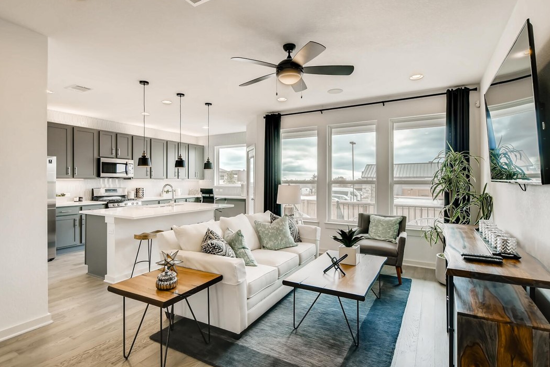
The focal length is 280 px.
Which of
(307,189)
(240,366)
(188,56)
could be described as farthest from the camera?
(307,189)

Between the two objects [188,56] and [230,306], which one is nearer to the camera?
[230,306]

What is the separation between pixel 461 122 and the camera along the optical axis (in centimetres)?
408

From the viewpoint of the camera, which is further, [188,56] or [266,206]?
[266,206]

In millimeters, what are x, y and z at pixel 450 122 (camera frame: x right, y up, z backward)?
(2559, 887, -4166)

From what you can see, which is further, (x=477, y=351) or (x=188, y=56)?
(x=188, y=56)

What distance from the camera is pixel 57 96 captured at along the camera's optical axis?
183 inches

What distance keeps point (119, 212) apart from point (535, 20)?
15.5 feet

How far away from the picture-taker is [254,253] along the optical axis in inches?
138

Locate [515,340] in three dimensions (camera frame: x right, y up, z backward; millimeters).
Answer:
(1159, -756, -1379)

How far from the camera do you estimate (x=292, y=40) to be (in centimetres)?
282

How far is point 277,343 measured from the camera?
2332mm

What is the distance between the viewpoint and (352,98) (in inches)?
192

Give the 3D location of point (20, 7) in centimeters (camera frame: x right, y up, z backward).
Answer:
(-206, 142, -226)

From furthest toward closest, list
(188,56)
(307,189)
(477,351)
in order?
(307,189) → (188,56) → (477,351)

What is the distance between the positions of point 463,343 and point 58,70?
4.82 meters

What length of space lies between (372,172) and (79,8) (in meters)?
4.44

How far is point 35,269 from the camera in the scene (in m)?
2.62

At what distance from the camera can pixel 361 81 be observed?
4.03m

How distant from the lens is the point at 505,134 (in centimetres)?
209

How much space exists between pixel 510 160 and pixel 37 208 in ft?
13.1

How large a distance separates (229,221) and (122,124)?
5094 millimetres

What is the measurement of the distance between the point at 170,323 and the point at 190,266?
534mm
